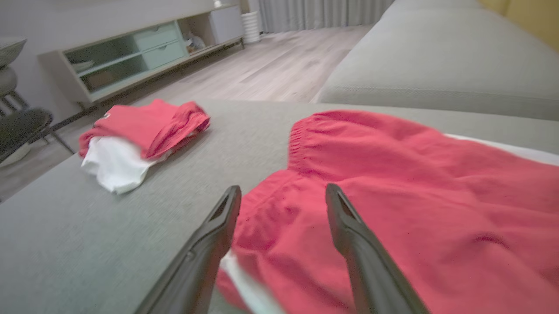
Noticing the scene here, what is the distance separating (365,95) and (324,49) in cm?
201.8

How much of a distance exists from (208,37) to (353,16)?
199.8 centimetres

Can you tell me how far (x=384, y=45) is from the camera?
618mm

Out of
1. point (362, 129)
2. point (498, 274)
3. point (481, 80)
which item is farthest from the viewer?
point (481, 80)

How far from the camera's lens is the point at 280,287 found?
108 millimetres

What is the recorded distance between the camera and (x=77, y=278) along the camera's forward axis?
0.599 feet

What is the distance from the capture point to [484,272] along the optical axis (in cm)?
9.6

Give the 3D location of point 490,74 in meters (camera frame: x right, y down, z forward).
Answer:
(0.414, -0.198, 0.404)

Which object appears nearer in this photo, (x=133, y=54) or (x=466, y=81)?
(x=466, y=81)

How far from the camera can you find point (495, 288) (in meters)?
0.090

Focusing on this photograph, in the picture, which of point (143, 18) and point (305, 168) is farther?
point (143, 18)

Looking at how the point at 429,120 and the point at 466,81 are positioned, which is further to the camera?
the point at 466,81

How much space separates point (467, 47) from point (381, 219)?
2.083 feet

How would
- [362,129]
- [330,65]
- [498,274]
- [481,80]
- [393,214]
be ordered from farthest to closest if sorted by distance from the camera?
[330,65] → [481,80] → [362,129] → [393,214] → [498,274]

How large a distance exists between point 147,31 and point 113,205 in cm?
215.2

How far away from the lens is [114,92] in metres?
1.667

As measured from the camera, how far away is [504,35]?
0.559m

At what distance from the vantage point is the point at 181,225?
0.198 metres

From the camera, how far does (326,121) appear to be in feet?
0.647

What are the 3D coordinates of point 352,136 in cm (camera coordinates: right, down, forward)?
(6.0, -3.2, 17.8)

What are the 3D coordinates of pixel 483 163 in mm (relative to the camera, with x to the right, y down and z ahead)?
(173, -10, 177)

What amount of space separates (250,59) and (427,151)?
8.148ft

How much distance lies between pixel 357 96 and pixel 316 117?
0.350 m
